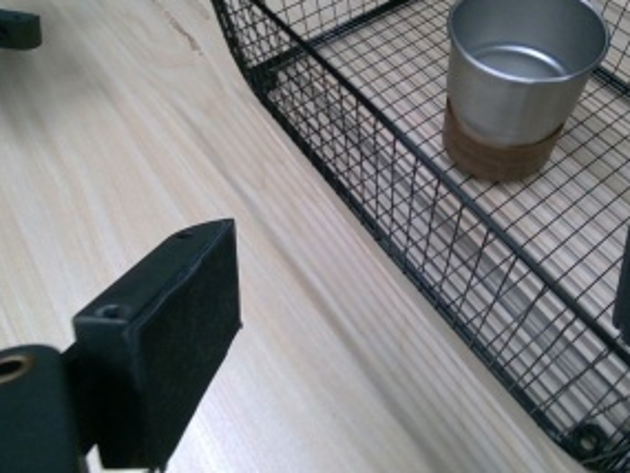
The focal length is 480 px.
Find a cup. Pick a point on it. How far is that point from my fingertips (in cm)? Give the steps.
Where the fingertips would meet: pixel (417, 235), depth ≈ 11.2 cm
Cup: pixel (527, 29), depth ≈ 27.7 cm
Forward = object depth - fingertip depth = 27.7 - 11.2 = 16.5 cm
Right of the fingertips ≈ 7.7 cm
Down from the fingertips ≈ -10.9 cm
Distance = √(forward² + right² + down²) = √(16.5² + 7.7² + (-10.9)²) = 21.2 cm
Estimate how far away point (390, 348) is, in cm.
24.6
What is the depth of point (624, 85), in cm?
32.7
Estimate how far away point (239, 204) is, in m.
0.29
